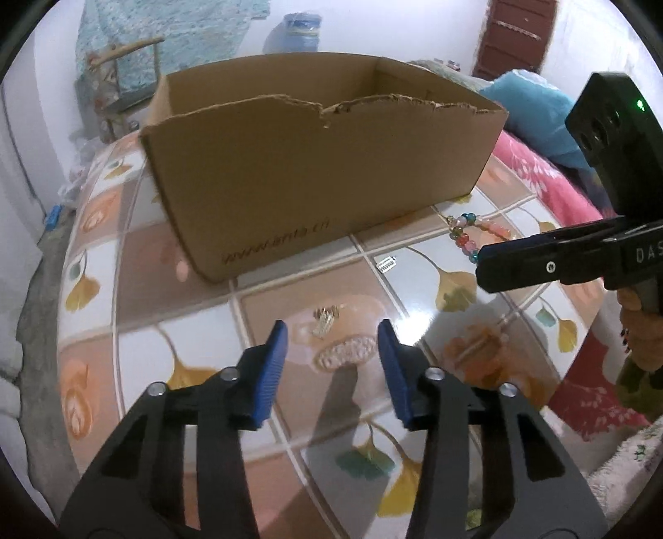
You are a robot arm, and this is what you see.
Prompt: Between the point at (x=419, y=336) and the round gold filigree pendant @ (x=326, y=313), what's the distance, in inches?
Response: Straight line: 2.5 in.

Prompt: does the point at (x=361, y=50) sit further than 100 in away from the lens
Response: no

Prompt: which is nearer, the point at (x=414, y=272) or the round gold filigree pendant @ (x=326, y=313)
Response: The round gold filigree pendant @ (x=326, y=313) is closer to the camera.

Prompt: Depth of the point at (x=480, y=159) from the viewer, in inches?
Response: 8.7 in or so.

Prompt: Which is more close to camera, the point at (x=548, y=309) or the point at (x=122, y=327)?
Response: It looks like the point at (x=122, y=327) is nearer.

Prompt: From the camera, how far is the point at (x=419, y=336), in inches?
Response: Approximately 6.1 in.

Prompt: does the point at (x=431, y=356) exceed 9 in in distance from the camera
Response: no

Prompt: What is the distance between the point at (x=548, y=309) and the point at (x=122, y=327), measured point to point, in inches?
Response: It's about 14.1 in.

